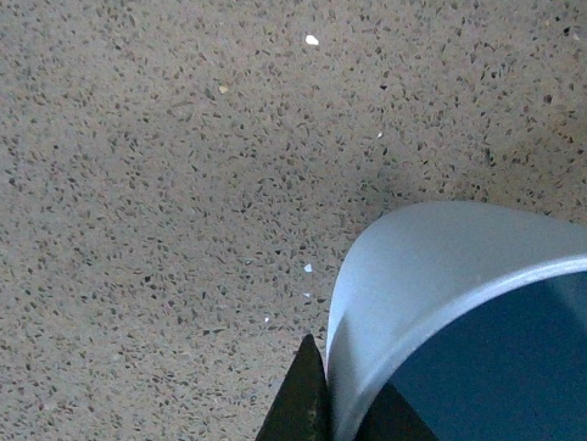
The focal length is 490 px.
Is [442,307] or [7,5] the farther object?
[7,5]

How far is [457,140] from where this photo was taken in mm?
194

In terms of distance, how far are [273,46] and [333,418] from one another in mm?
159

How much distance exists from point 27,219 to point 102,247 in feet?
0.12

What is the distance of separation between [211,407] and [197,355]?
0.02m

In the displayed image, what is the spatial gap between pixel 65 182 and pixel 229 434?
12.6 centimetres

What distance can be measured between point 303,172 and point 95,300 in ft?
0.33

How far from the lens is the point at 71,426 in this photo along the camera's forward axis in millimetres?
199

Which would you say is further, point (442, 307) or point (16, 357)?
point (16, 357)

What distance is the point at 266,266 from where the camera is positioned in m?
0.20

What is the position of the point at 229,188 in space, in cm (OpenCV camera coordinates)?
(-2.6, -1.3, 19.8)

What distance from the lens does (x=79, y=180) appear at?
20.1cm

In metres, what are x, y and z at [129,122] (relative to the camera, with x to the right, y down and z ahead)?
(-0.067, -0.040, 0.200)

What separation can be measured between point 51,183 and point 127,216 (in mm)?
36

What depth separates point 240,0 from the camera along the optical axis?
0.20 metres

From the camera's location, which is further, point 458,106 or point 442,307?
point 458,106

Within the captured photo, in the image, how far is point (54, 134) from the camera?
202mm

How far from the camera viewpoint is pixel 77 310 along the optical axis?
20.0 cm

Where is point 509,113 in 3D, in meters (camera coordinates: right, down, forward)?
(0.084, -0.041, 0.193)

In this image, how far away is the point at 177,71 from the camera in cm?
20.0

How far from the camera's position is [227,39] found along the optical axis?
199 millimetres
